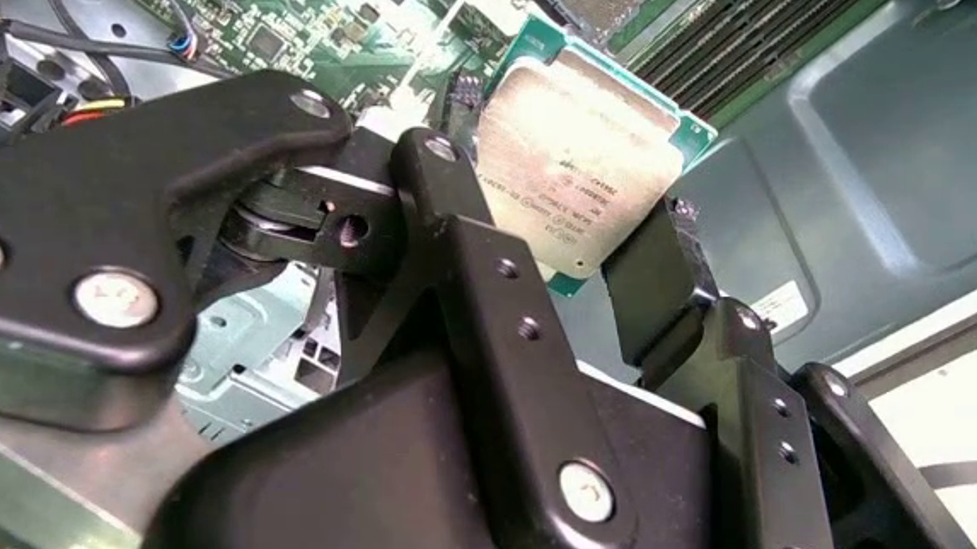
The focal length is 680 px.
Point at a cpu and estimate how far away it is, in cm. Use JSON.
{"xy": [572, 133], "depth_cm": 14.3}
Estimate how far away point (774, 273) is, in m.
0.228
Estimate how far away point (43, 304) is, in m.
0.058
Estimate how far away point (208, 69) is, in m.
0.271
